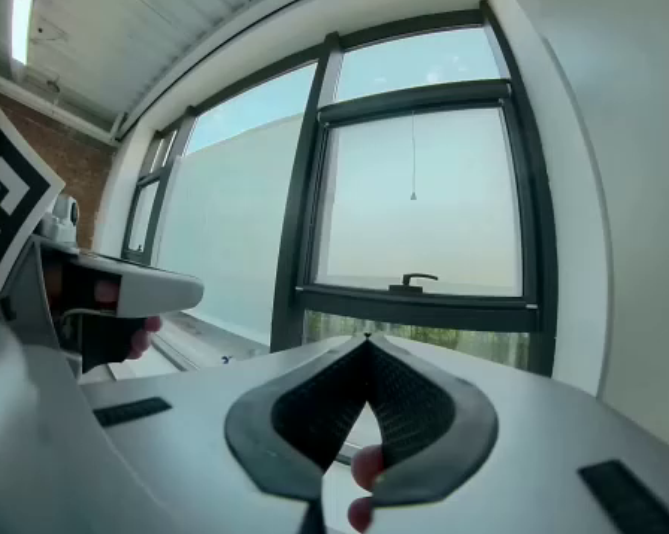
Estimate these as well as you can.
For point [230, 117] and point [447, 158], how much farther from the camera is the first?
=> 0.753 m
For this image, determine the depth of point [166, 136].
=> 2.087 m
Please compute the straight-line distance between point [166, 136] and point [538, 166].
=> 3.293 m
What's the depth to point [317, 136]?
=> 0.917 m
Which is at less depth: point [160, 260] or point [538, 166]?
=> Point [538, 166]
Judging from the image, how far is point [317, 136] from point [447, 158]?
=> 0.583 m
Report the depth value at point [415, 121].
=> 0.787 m
